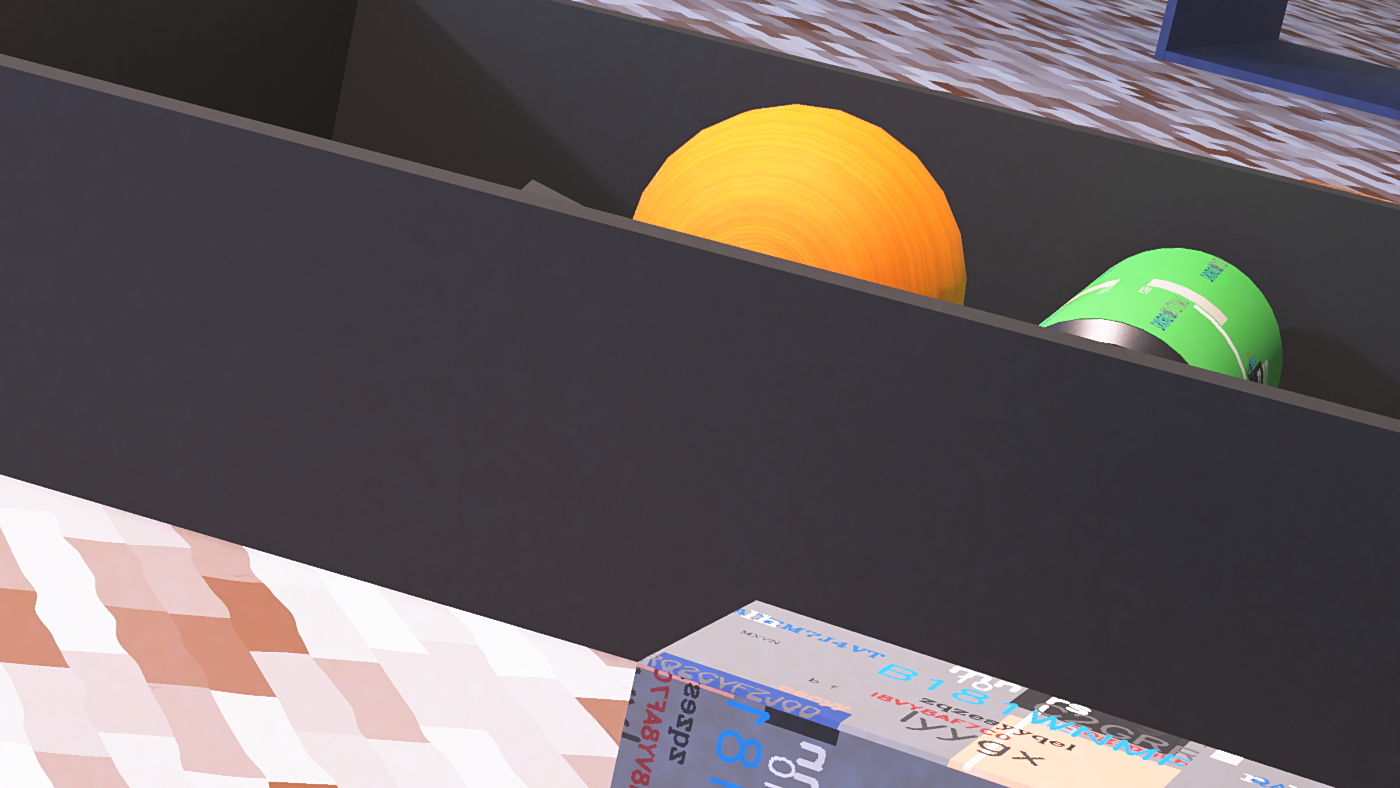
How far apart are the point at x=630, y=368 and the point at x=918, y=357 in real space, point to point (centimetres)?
Roughly 5.2 centimetres in a straight line.
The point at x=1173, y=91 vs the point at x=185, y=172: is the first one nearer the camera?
no
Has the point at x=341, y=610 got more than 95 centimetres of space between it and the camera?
no
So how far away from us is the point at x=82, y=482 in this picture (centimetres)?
Looks like 61.2 centimetres.
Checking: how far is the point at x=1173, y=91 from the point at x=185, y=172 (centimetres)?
Around 115.5 centimetres.
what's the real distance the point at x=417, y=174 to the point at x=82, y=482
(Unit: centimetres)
About 8.9 centimetres.
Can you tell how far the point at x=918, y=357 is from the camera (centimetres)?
Somewhere near 56.4 centimetres.
